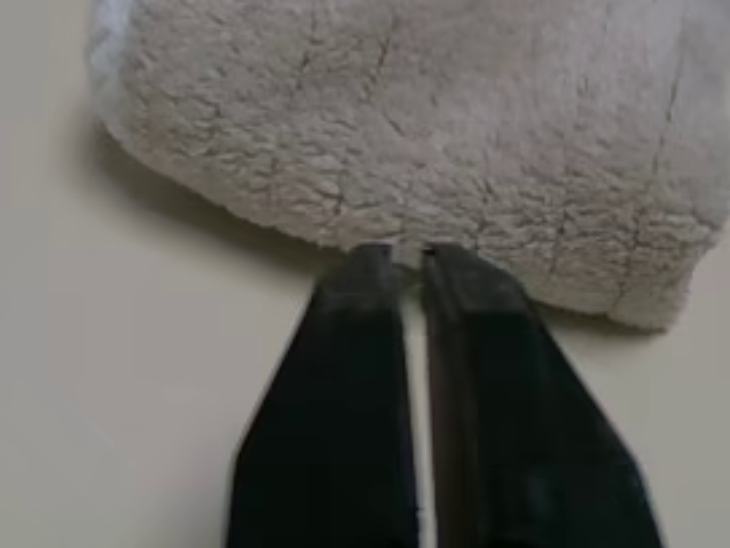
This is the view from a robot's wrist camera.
Operator: How far off is the spot at (417, 114) from the spot at (366, 143)? (in mm)
Robot: around 11mm
Operator: Give me the depth of the spot at (224, 363). (in mm)
Robot: around 193mm
Operator: farther from camera: the spot at (417, 114) than the spot at (366, 543)? (yes/no)
Robot: yes
Operator: How distant is the spot at (535, 12) from the spot at (224, 363)? (in mm)
Robot: around 89mm
